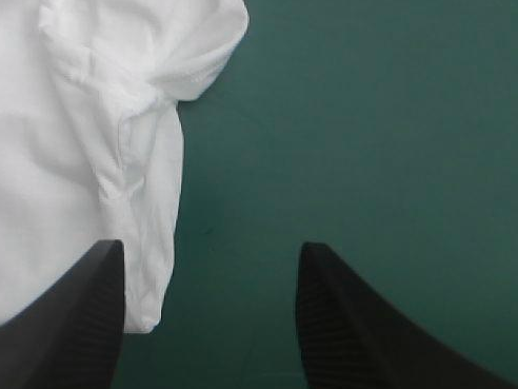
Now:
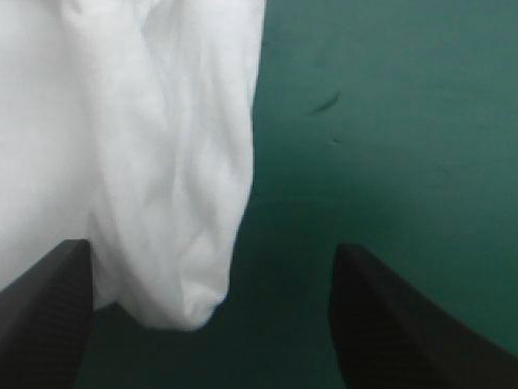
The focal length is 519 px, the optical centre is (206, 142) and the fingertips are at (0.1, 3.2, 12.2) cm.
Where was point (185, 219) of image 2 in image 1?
[142, 283]
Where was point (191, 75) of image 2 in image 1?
[147, 218]
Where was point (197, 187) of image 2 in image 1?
[148, 269]
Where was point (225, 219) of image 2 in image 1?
[161, 282]
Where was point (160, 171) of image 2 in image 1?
[135, 259]
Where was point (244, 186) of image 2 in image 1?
[170, 269]
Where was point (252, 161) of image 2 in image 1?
[173, 257]
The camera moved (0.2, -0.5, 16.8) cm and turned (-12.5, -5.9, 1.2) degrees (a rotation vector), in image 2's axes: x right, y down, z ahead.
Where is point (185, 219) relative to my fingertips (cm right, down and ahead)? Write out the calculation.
Match in image 1: (142, 283)
Lens distortion: small
With the camera's turn undone = (142, 283) rotated by (12.5, 5.9, -1.2) degrees = (199, 167)
Shift in y = 167 - 219 = -52 px
Pixels from centre = 167 - 142 = 25 px
Depth = (focal length * move down - pixels from centre * move ahead) / shift = (519 * (-0.5) - 25 * 16.8) / (-52) = (-259.5 - 420) / (-52) = -679.5 / (-52) = 13.1 cm
Right of the camera = (x - centre x) * depth / focal length = (185 - 206) * 13.1 / 519 = -0.5 cm
Down from the camera = (y - centre y) * depth / focal length = (219 - 142) * 13.1 / 519 = 1.9 cm
Offset = (right, down, depth) - fingertips = (-0.5, 1.9, 13.1) - (0.1, 3.2, 12.2) = (-0.6, -1.3, 0.9) cm
Would closing now pinch that exact spot? maybe
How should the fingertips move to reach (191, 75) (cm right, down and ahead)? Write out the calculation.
Match in image 1: (147, 218)
Lens distortion: small
With the camera's turn undone = (147, 218) rotated by (12.5, 5.9, -1.2) degrees = (202, 105)
Shift in y = 105 - 75 = 30 px
Pixels from centre = 105 - 142 = -37 px
Depth = (focal length * move down - pixels from centre * move ahead) / shift = (519 * (-0.5) - (-37) * 16.8) / 30 = (-259.5 - (-621.6)) / 30 = 362.1 / 30 = 12.1 cm
Right of the camera = (x - centre x) * depth / focal length = (191 - 206) * 12.1 / 519 = -0.3 cm
Down from the camera = (y - centre y) * depth / focal length = (75 - 142) * 12.1 / 519 = -1.6 cm
Offset = (right, down, depth) - fingertips = (-0.3, -1.6, 12.1) - (0.1, 3.2, 12.2) = (-0.4, -4.8, -0.1) cm
Would closing now pinch that exact spot? no
